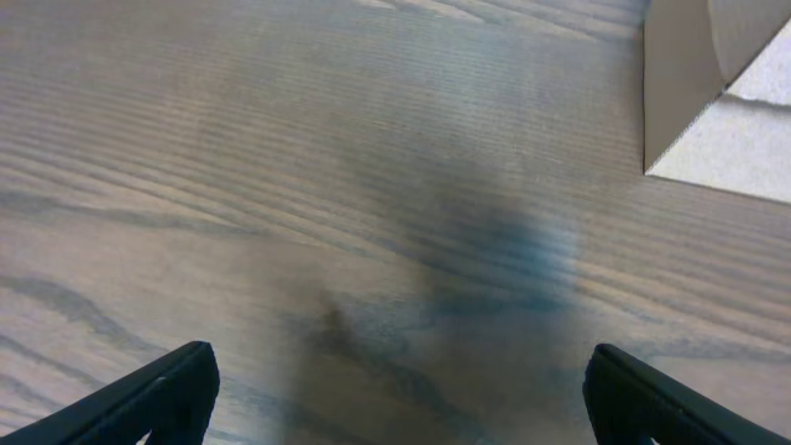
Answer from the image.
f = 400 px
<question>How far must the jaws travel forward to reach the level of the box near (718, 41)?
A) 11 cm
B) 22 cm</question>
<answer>A</answer>
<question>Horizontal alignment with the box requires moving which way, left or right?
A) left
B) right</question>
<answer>B</answer>
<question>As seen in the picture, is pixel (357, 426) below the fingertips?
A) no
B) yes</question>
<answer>B</answer>
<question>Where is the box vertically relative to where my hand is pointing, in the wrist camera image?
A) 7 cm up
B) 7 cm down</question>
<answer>A</answer>
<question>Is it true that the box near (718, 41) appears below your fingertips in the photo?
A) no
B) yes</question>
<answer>A</answer>
